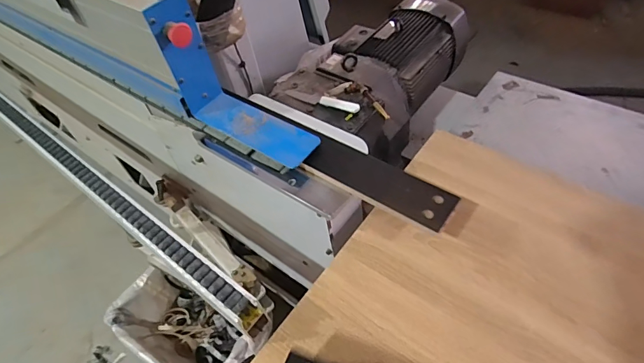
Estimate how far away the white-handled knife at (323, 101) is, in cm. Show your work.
Edge pixels: (284, 91), (360, 109)
Real span across the view: about 16.4 cm
Span in pixels = sqrt((360 - 284)^2 + (109 - 91)^2) = 78 px
Focal length: about 410 px
Depth = focal length * real span / span in pixels = 410 * 16.4 / 78 = 86.2 cm
